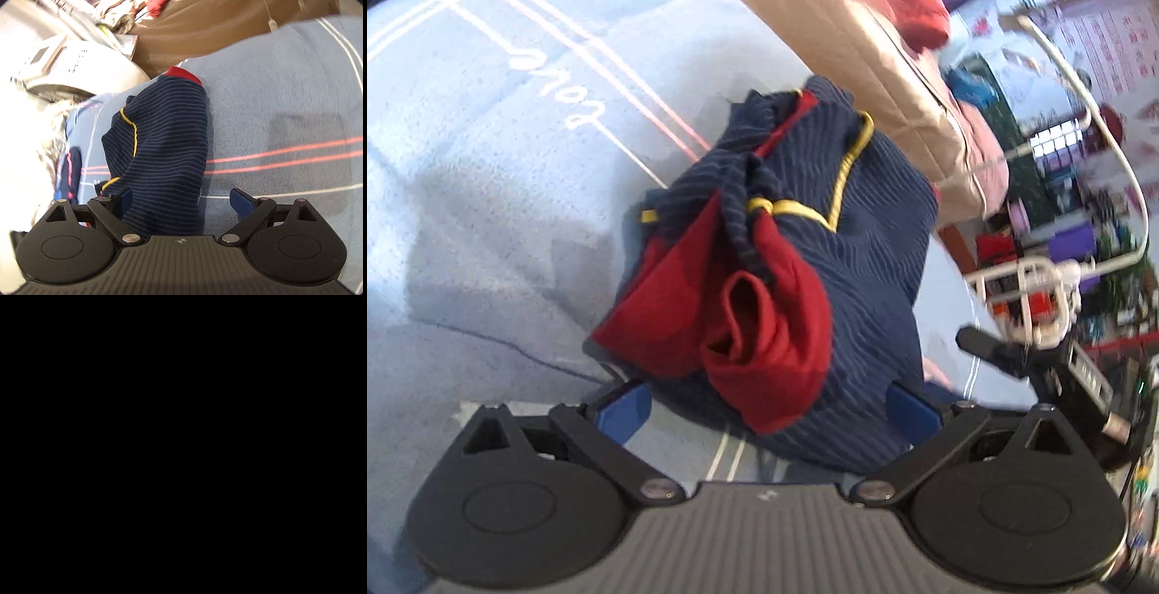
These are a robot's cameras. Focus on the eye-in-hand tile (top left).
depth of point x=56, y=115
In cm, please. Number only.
61.0

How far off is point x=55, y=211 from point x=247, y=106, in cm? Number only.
20.2

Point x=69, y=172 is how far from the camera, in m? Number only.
0.482

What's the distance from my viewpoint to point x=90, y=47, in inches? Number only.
28.7

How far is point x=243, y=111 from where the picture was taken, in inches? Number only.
7.2

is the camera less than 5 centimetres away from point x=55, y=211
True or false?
false

